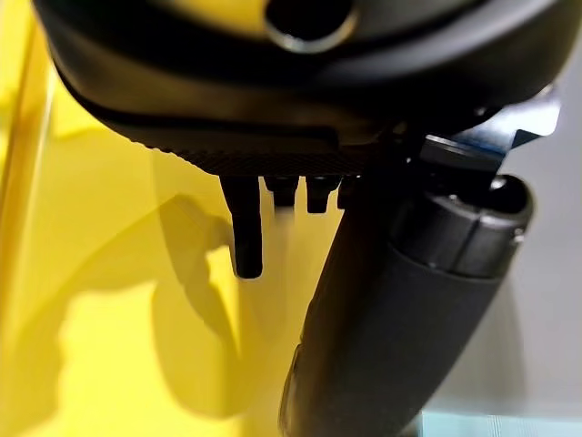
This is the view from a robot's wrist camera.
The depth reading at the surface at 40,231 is 3.7 in.
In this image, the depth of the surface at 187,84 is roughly 1.8 in.
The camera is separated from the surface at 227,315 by 5.6 in.
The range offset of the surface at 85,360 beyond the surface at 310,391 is 1.4 in.
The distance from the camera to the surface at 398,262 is 1.8 in.
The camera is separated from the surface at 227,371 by 5.4 in.
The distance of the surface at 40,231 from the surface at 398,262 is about 4.6 in.
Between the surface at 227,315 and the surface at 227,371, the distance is 1.1 in.
